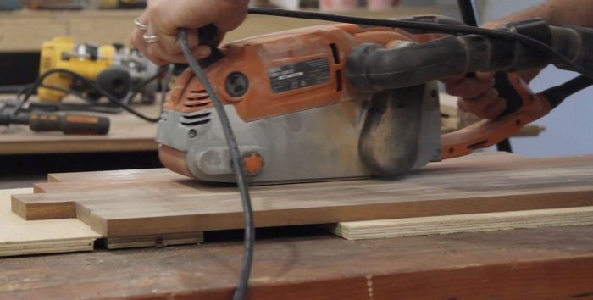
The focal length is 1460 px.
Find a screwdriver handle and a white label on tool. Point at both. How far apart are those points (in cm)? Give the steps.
Screwdriver handle: pixel (69, 123), depth ≈ 227.3 cm
White label on tool: pixel (299, 75), depth ≈ 166.6 cm
Offset in the image plane ≈ 36.0 cm
Depth offset = 227.3 − 166.6 = 60.7 cm
Straight-line distance = √(offset in the image plane² + depth offset²) = √(36.0² + 60.7²) = 70.6 cm
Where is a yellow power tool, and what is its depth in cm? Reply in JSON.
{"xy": [93, 69], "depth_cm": 289.9}
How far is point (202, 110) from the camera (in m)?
1.627
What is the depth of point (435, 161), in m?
1.812
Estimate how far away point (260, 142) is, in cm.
164.6
